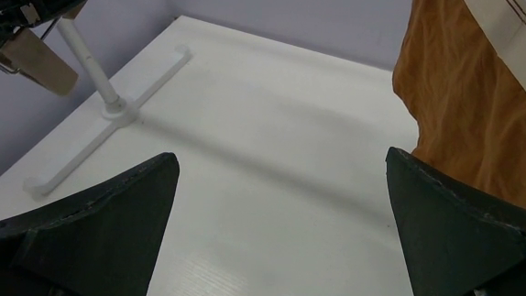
<question>Moving forward 90 millimetres along where it's aimed, does the hand stay short of the orange-brown garment seen at x=516, y=146?</question>
<answer>nope</answer>
<question>How far to the left or right of where the gripper is pointing is the orange-brown garment seen at x=516, y=146? No need to be exact. Spell it out.</question>
<answer>one hundred thirty-six millimetres to the right</answer>
